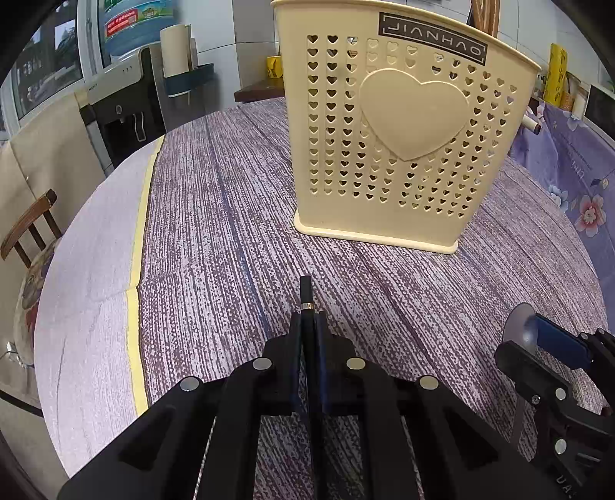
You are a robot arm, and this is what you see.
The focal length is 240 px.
Which sits closer to the camera, the spot at pixel 355,135 or the spot at pixel 181,75, in this frame? Answer: spot at pixel 355,135
Estimate how far from the lens the spot at pixel 418,87 is. Answer in cm. Answer: 7.8
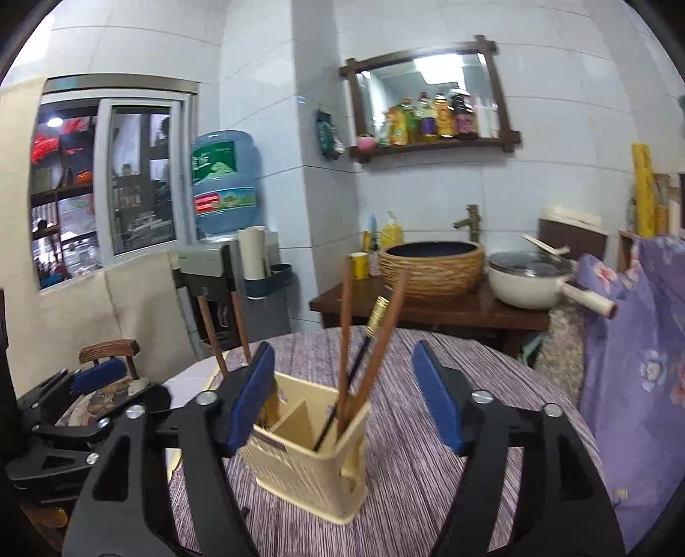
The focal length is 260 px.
Which sits closer to the camera, the spot at pixel 336,342 or the spot at pixel 391,187, in this frame? Answer: spot at pixel 336,342
Estimate how far from the lens the spot at pixel 280,356 is. Answer in cm. Answer: 55.8
